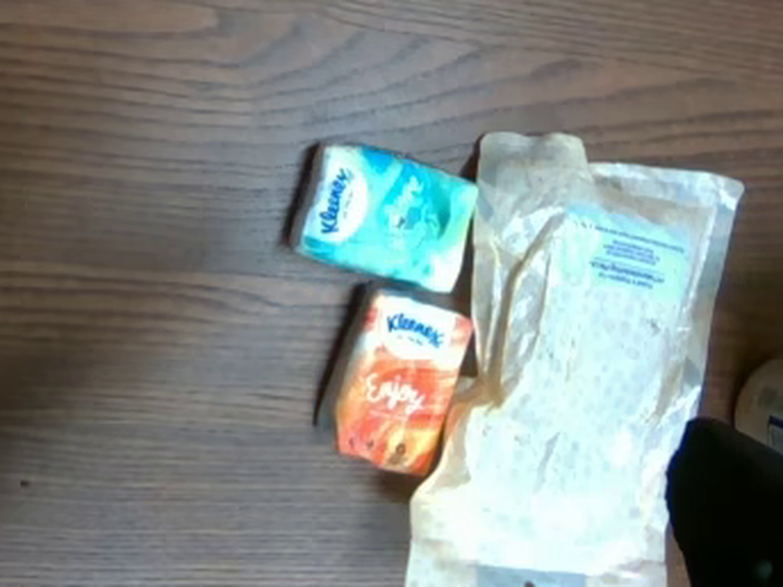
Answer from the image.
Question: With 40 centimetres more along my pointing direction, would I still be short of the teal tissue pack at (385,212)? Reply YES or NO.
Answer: NO.

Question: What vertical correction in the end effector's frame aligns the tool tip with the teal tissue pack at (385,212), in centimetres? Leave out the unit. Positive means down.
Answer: 8.1

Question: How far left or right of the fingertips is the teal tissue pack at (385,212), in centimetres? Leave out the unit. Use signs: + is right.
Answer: 3.1

